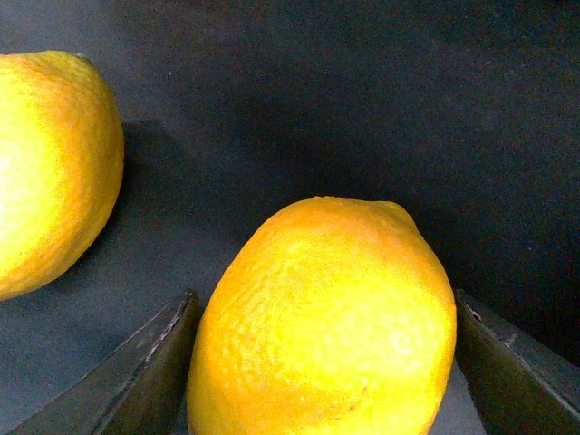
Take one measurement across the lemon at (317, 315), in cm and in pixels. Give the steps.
Actual size ≈ 5.8 cm
Endpoints: (203, 315), (456, 315)
Size in pixels = 456 - 203 = 253 px
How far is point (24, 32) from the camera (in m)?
0.154
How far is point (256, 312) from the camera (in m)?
0.073
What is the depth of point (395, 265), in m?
0.076
